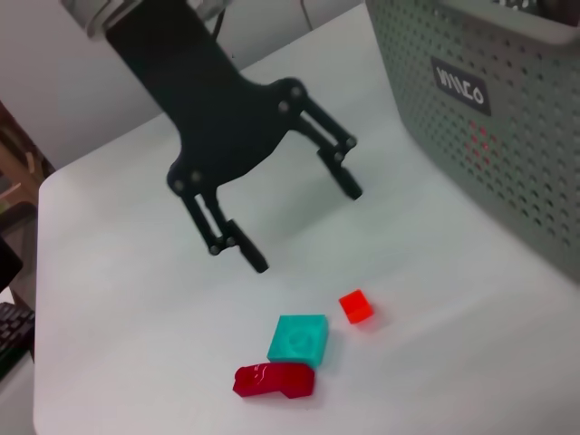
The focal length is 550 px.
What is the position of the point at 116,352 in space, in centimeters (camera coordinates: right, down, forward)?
(-13.0, 9.6, 40.1)

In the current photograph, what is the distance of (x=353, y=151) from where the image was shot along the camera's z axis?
470 mm

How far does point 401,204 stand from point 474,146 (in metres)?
0.091

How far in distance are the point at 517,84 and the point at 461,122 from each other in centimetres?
7.3

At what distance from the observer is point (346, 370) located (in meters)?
0.316

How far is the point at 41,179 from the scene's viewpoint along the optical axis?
2.298m

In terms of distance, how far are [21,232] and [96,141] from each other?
1712 mm

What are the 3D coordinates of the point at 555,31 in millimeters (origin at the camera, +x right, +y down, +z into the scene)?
(94, -69, 201)

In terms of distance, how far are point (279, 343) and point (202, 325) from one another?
0.077 meters

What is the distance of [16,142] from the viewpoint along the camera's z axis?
2.327 metres

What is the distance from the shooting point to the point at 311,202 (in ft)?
1.450

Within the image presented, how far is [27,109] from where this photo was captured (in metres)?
0.681

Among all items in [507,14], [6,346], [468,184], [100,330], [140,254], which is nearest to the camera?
[507,14]

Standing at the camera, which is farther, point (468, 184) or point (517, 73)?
point (468, 184)

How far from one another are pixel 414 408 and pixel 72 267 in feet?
1.153

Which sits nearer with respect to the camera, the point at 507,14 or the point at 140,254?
the point at 507,14

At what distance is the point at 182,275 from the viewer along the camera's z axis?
0.436 m

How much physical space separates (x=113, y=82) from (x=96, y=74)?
0.070ft

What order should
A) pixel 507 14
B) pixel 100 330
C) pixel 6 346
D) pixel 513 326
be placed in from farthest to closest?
pixel 6 346 > pixel 100 330 > pixel 513 326 > pixel 507 14

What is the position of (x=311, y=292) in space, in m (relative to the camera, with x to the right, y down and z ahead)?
(0.011, 0.049, 0.371)

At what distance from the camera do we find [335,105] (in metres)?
0.538

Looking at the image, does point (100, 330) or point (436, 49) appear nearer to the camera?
point (436, 49)

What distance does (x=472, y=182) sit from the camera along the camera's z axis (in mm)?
346
